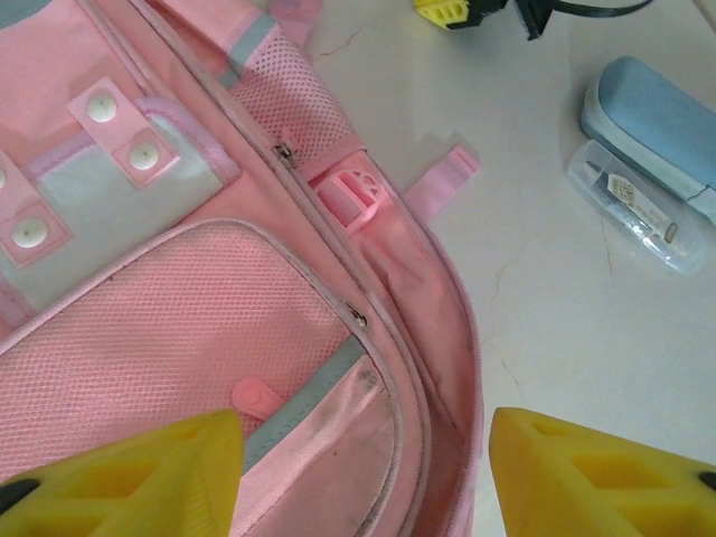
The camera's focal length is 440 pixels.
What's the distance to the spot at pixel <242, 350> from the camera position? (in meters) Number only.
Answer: 0.185
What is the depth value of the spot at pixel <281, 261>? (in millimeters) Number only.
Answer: 198
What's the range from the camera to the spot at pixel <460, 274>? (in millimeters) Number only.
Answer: 310
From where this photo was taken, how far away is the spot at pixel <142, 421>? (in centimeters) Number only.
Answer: 17.1
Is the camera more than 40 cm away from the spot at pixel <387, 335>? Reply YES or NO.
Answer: NO.
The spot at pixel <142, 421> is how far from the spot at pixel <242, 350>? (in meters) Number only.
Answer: 0.046
